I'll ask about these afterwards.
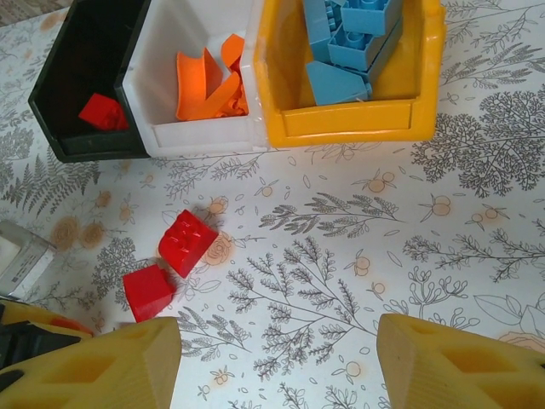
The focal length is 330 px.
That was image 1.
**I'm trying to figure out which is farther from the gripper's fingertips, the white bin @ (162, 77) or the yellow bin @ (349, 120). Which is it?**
The white bin.

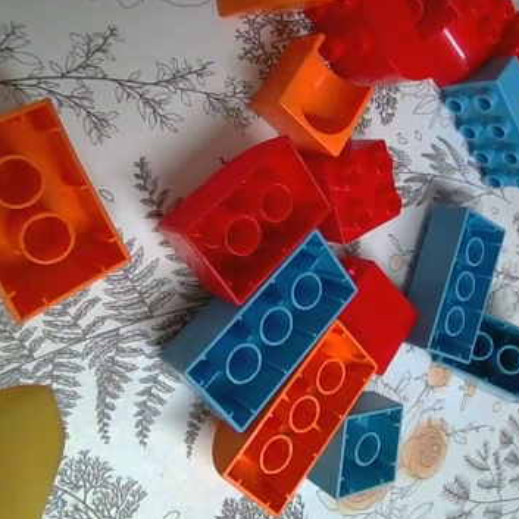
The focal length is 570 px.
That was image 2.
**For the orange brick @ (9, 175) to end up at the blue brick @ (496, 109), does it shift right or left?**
Right.

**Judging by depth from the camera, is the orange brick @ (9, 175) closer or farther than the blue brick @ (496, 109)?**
Closer.

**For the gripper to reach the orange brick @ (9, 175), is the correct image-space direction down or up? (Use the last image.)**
Up.

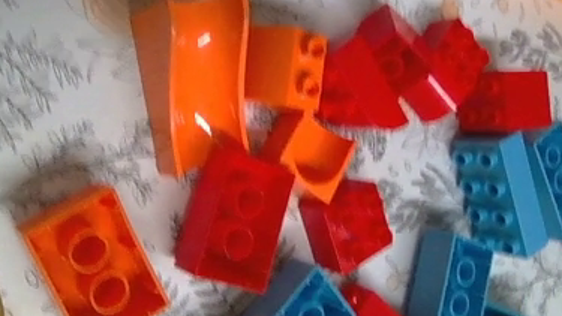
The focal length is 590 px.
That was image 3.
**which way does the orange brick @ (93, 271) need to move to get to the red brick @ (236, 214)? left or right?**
Right.

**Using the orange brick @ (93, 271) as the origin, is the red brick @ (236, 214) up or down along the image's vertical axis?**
Up.

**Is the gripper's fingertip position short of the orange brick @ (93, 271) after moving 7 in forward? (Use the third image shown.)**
No.

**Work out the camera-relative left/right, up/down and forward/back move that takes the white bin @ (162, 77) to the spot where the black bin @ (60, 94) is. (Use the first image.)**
Left: 4.6 in; down: 0.2 in; forward: 1.3 in.

